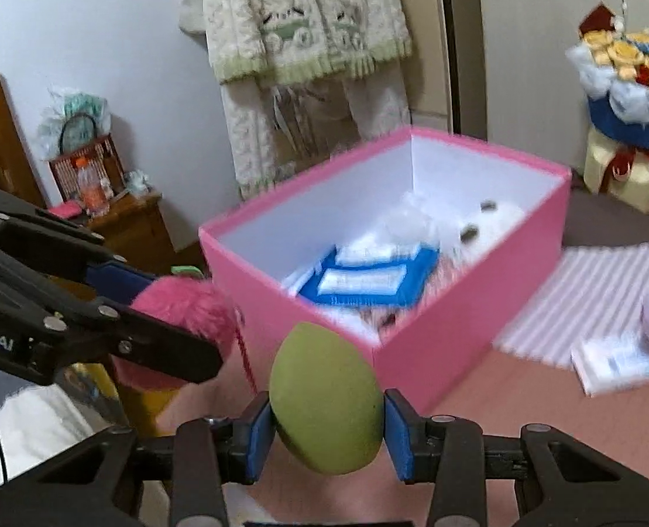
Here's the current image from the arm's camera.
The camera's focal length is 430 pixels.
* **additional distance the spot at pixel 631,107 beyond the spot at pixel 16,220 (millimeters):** 400
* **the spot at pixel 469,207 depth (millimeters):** 487
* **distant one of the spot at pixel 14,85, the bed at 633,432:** spot at pixel 14,85
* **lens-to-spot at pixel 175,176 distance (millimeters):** 1605
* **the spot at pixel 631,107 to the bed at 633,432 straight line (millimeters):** 573
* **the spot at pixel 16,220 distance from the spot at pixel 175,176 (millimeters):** 1539
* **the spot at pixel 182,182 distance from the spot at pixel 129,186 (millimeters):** 403
